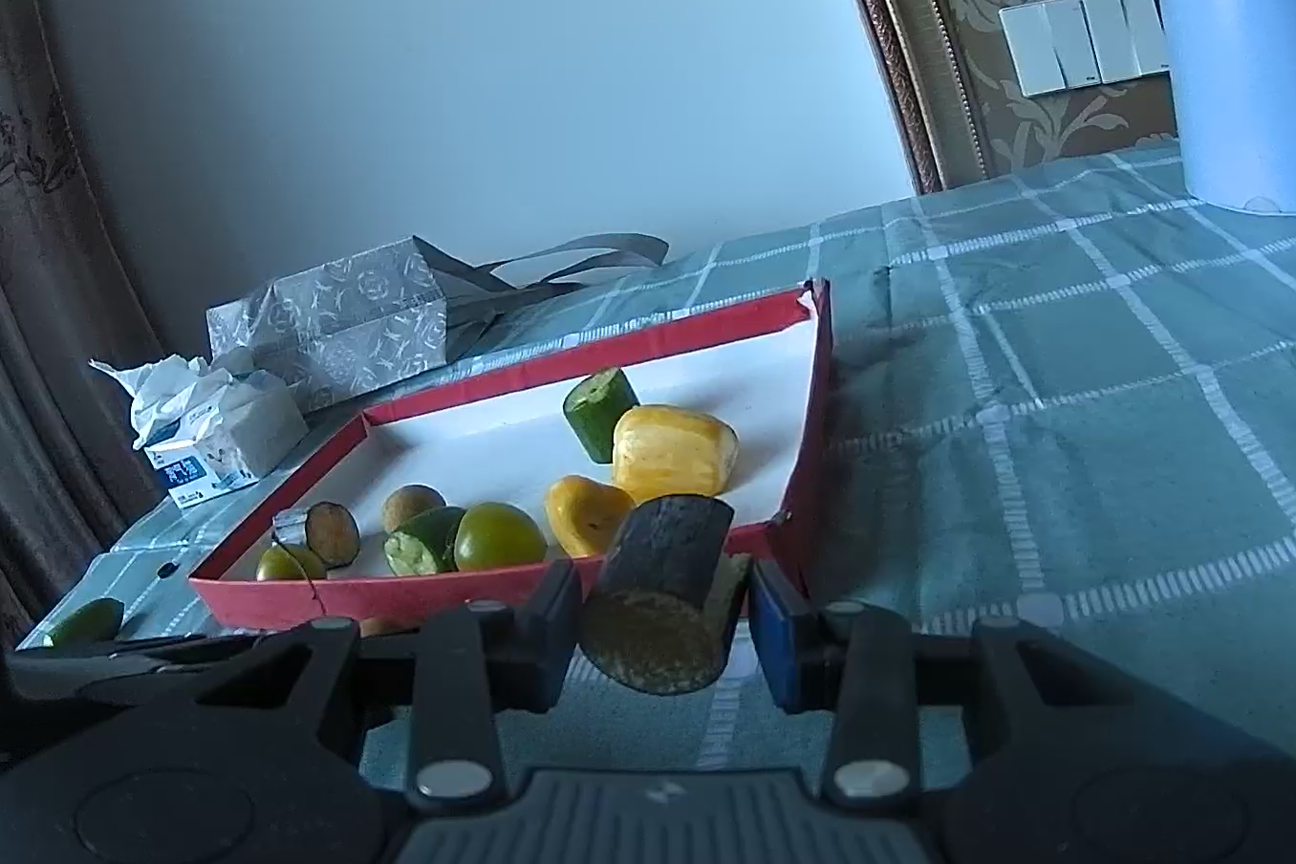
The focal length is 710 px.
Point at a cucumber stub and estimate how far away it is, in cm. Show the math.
Position in the image: (605, 395)
Opposite edges: (575, 433), (635, 397)
Size in pixels = √((635 - 575)² + (433 - 397)²) = 70 px
Real size ≈ 3.2 cm
Distance from the camera = focal length · real size / size in pixels = 710 · 3.2 / 70 = 32.5 cm
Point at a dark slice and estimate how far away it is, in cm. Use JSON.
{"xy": [91, 623], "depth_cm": 34.1}
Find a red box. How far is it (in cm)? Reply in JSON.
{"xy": [484, 438], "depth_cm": 41.2}
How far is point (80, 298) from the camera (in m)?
0.883
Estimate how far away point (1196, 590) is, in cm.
14.5
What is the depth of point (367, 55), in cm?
77.4
